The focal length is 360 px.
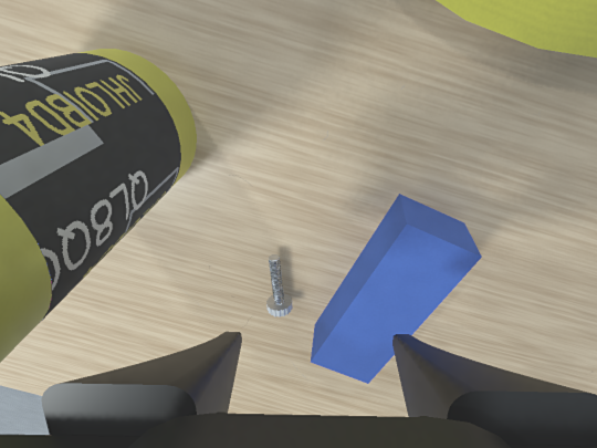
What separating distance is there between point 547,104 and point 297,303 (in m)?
0.13

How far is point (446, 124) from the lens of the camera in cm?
12.4

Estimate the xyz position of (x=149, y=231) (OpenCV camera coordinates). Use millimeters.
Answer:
(-66, 4, 164)

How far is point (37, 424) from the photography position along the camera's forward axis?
6.026 ft

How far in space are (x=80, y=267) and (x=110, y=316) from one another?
13.3 centimetres

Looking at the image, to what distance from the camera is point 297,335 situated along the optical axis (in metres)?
0.19

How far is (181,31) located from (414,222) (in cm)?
9.9

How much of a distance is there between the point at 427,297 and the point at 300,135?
0.08m

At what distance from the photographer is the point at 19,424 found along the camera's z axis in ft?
6.10

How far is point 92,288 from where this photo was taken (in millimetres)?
187

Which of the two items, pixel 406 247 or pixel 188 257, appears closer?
pixel 406 247

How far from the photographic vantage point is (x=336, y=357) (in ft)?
0.52

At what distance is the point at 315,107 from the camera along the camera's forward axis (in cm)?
12.7

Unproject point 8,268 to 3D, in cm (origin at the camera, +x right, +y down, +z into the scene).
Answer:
(-4.9, 0.7, 6.2)

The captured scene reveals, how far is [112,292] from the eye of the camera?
0.613 feet

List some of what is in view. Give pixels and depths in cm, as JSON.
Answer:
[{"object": "bottle", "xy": [50, 186], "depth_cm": 7.2}, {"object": "block", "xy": [391, 288], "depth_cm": 13.4}, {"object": "bolt", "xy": [279, 300], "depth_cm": 16.4}]
